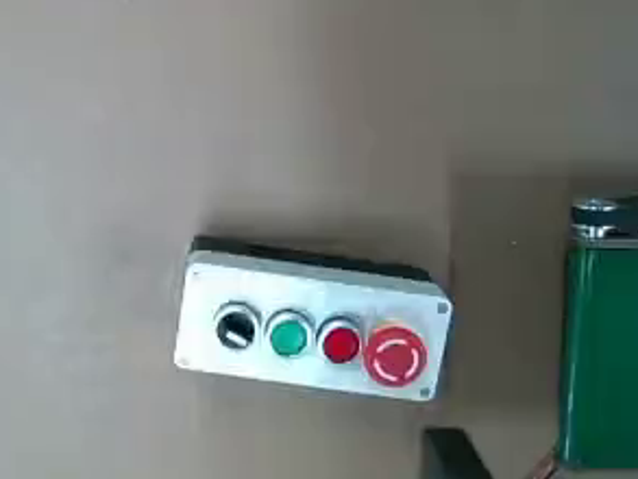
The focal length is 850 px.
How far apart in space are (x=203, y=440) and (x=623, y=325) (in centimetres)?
30.1

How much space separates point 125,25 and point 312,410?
0.31 m

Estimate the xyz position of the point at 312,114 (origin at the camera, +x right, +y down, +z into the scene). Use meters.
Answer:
(-0.005, -0.086, 0.579)

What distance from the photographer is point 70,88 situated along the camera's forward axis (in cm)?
55.4

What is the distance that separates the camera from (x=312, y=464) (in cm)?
64.6

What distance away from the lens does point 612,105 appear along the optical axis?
23.70 inches

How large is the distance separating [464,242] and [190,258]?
19.9 centimetres

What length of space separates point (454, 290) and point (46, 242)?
0.955ft

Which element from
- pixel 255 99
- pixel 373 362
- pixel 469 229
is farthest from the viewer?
pixel 469 229

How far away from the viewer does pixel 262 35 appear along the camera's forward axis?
56.1 cm

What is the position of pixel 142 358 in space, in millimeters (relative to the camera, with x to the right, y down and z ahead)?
(-128, 85, 610)

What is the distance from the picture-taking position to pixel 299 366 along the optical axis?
1.790ft

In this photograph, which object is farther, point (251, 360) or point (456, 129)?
point (456, 129)

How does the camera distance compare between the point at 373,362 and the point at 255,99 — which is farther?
the point at 255,99

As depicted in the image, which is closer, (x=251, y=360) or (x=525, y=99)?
(x=251, y=360)

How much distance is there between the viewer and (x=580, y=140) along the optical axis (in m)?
0.61

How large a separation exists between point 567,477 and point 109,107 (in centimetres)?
43.4

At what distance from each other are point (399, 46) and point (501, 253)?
16.5 centimetres

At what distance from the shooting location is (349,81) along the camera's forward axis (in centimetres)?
57.6

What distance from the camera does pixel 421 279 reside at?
0.60 metres

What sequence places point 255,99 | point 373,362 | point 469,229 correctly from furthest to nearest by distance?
point 469,229, point 255,99, point 373,362

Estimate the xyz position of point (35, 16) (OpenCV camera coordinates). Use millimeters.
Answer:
(-190, -149, 540)

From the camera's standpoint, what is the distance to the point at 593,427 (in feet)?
1.93
